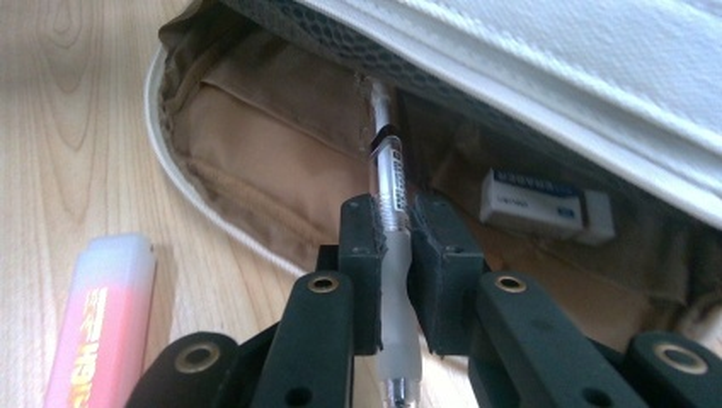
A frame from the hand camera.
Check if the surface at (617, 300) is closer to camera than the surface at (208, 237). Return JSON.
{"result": true}
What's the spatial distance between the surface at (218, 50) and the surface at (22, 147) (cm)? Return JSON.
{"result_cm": 10.1}
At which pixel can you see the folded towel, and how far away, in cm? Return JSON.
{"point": null, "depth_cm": null}
